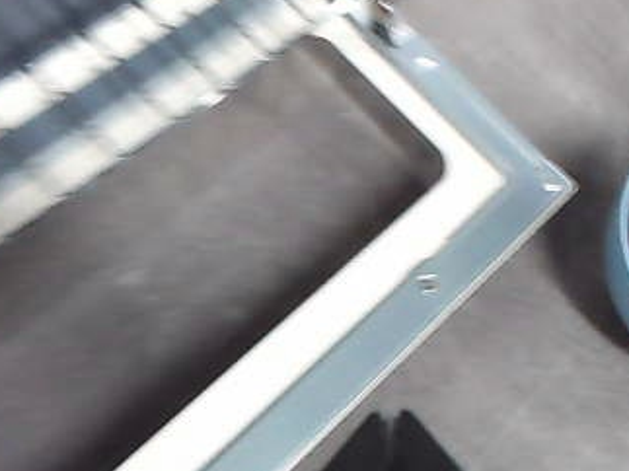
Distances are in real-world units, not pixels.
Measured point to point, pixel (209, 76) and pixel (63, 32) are 0.058 meters apart.
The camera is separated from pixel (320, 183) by 0.409 meters.
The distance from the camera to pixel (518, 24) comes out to 0.465 meters.
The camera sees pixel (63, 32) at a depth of 0.350 meters.
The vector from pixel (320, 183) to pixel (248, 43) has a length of 0.072 meters.
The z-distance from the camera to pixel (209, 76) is 0.370 meters.
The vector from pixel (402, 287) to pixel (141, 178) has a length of 0.127 meters.
